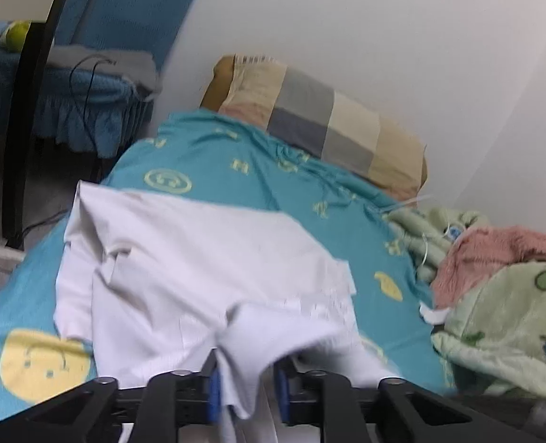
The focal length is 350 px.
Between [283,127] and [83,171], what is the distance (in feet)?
2.45

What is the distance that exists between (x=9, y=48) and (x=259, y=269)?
1105 millimetres

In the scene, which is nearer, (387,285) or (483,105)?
(387,285)

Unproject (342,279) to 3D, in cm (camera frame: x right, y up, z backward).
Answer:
(8.7, -7.1, -43.1)

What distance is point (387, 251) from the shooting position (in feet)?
2.38

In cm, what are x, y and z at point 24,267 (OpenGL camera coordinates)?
(-24.8, -3.8, -29.0)

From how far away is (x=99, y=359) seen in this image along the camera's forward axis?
20.8 centimetres

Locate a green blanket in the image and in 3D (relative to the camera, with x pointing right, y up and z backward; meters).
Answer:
(532, 337), at (0.375, -0.146, -0.383)

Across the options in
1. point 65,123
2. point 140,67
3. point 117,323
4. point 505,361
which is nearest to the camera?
point 117,323

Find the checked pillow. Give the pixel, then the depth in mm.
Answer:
(324,128), 1031 mm

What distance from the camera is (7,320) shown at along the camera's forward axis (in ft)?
0.71

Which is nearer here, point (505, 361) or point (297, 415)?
point (297, 415)

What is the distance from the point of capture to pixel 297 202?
0.68 metres

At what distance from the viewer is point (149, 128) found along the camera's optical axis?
1.32 m

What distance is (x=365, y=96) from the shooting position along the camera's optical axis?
125.4 cm

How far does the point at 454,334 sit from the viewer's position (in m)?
0.52

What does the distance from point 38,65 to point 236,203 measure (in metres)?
0.53

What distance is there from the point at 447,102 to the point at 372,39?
0.39 metres

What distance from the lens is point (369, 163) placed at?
1063mm
